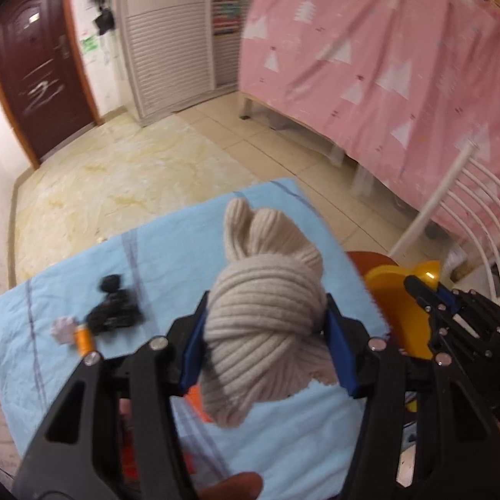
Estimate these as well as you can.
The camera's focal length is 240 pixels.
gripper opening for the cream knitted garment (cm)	5.5
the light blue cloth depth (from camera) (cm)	16.6
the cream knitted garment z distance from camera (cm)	9.3
